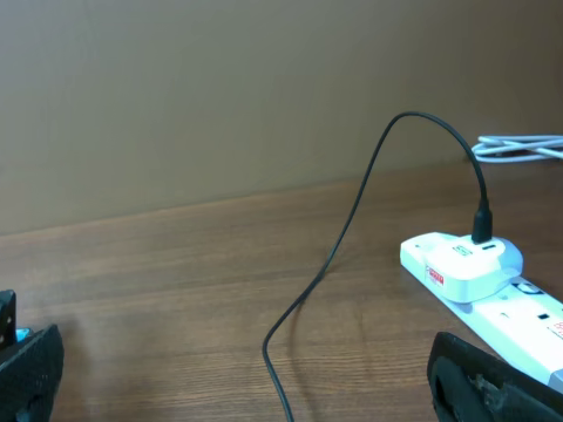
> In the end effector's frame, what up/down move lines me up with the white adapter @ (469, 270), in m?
0.091 down
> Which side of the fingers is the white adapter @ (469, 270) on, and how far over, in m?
0.170 to the right
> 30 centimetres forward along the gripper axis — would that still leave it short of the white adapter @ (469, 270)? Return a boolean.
False
